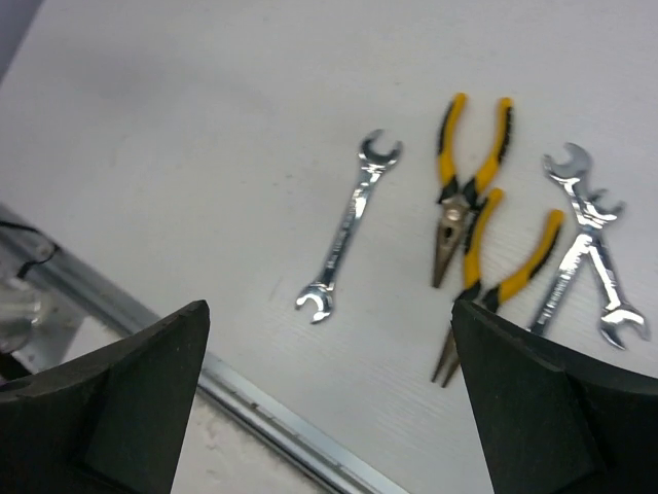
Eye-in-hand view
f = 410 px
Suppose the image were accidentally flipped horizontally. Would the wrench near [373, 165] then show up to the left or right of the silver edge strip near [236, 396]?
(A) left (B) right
A
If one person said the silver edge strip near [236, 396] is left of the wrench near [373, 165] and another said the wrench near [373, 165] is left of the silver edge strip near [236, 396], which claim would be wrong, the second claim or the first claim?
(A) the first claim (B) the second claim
B
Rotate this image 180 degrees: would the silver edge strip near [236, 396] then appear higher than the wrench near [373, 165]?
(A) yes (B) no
A
